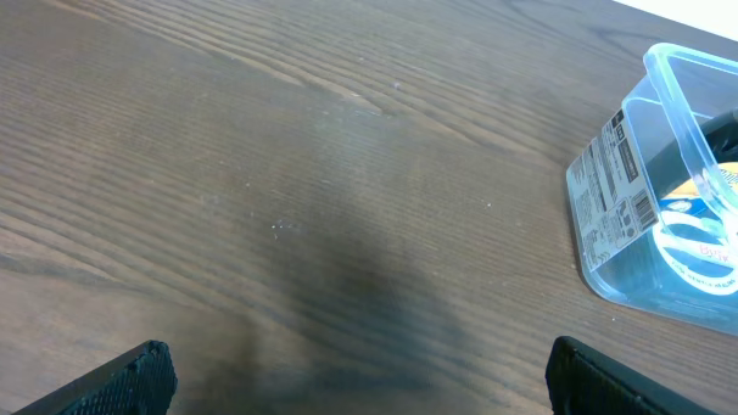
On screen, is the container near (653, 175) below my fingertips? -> No.
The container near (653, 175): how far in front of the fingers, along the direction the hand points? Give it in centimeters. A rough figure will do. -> 12cm.
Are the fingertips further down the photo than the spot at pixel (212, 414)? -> No.
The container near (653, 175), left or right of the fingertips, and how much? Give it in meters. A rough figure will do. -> Right: 0.16m.
